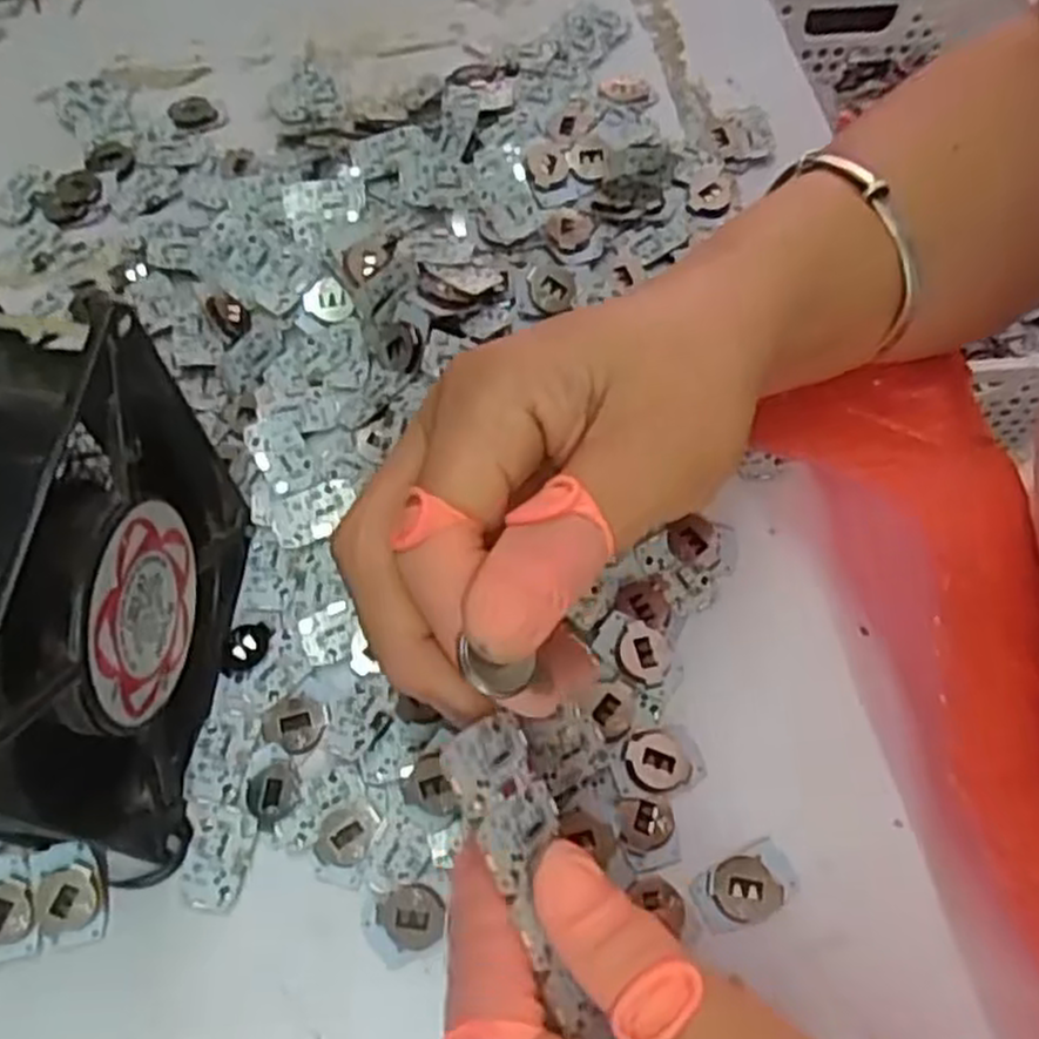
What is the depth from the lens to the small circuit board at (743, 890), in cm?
26.7
